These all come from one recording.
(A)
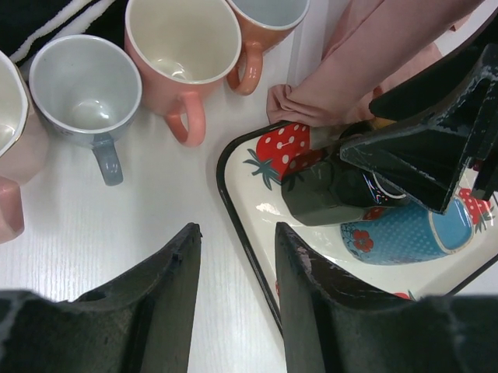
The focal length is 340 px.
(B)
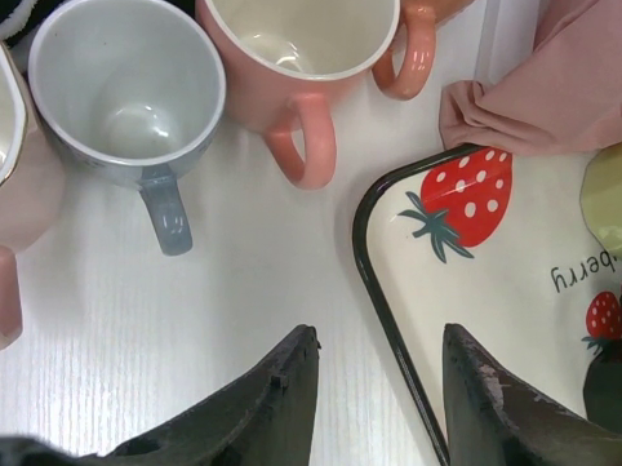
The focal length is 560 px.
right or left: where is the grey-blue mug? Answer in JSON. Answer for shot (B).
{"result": "left"}
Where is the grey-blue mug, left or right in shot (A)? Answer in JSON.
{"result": "left"}
